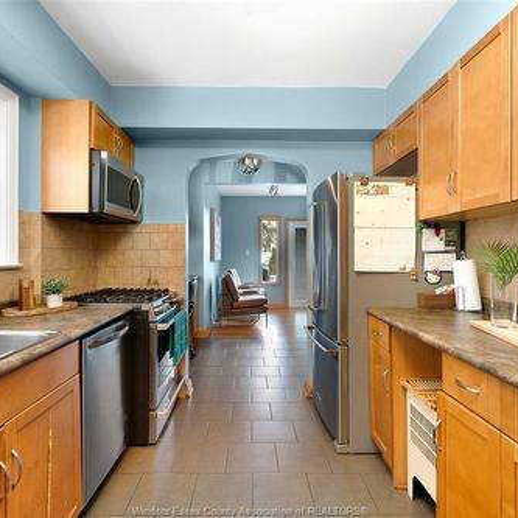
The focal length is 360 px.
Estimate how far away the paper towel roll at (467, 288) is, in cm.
202.1
